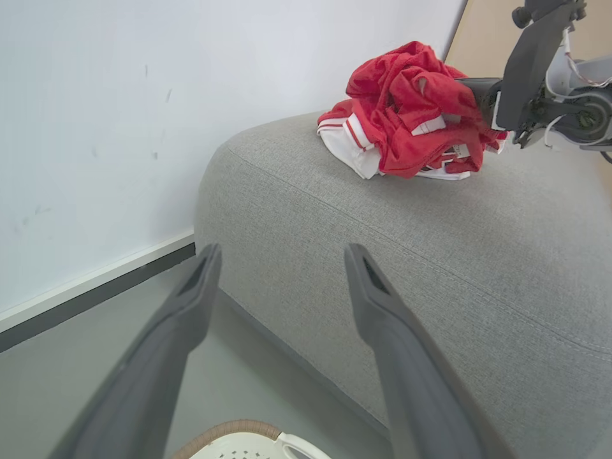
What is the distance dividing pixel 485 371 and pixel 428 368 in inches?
10.81

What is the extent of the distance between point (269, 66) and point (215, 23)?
15.1 centimetres

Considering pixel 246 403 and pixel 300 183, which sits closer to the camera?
pixel 300 183

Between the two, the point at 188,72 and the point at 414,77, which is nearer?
the point at 414,77

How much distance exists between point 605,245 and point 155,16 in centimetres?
62.8

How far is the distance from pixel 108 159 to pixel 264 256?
27.9 centimetres

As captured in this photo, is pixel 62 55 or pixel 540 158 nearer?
pixel 62 55

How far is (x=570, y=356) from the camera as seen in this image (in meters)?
0.265

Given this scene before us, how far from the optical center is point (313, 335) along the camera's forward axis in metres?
0.386

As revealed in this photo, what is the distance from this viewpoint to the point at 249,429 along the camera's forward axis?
0.304 meters

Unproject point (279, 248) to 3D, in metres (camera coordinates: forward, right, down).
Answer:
(0.379, -0.032, 0.024)

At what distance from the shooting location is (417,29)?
3.504 feet

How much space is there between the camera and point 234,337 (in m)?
0.540

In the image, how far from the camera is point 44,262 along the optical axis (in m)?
0.419

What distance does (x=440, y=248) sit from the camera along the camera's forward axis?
0.316 metres

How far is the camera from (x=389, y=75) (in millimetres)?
344

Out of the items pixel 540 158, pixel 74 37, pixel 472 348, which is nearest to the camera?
pixel 472 348

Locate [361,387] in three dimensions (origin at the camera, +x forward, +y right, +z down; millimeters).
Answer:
(371, 69, 193)

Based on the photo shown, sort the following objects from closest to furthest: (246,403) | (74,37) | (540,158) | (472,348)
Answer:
(472,348) → (74,37) → (246,403) → (540,158)

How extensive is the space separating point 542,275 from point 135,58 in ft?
1.783

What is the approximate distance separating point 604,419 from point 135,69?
0.647 m

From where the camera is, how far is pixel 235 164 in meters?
0.409

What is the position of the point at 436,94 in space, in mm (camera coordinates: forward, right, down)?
(315, 128, -133)
